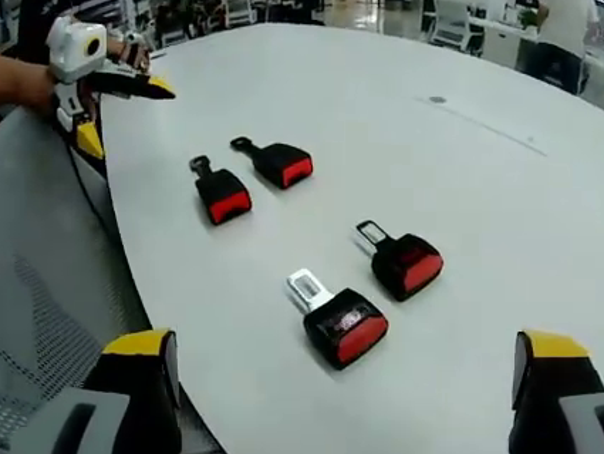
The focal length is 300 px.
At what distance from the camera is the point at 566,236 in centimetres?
28.5

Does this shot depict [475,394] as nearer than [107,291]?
Yes

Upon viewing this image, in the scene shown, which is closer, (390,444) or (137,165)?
(390,444)

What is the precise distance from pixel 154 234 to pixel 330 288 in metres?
0.22

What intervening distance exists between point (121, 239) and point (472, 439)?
41.0 centimetres

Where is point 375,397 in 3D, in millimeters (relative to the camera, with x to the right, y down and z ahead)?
(51, 127, 193)

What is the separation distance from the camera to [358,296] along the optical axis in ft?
0.75

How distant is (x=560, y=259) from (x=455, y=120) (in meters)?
0.38

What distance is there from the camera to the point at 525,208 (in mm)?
330

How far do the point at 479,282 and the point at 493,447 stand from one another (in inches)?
6.41

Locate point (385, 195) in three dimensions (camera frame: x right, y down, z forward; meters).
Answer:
(0.103, -0.038, 0.362)

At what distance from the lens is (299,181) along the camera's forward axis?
0.39 m

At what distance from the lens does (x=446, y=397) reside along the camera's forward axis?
0.603 ft

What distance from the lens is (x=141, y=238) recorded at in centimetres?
32.7

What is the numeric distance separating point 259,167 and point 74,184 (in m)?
0.28

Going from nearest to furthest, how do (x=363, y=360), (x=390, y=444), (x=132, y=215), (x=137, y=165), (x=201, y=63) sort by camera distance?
(x=390, y=444) < (x=363, y=360) < (x=132, y=215) < (x=137, y=165) < (x=201, y=63)

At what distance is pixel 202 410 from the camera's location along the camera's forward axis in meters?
0.19

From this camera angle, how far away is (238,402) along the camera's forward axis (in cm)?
19.6

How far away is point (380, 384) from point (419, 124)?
0.47 meters

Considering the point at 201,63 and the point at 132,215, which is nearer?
the point at 132,215

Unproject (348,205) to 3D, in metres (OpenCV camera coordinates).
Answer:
(0.055, -0.025, 0.351)

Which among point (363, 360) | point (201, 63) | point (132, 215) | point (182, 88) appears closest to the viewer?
point (363, 360)

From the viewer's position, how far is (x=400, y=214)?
33.6 centimetres
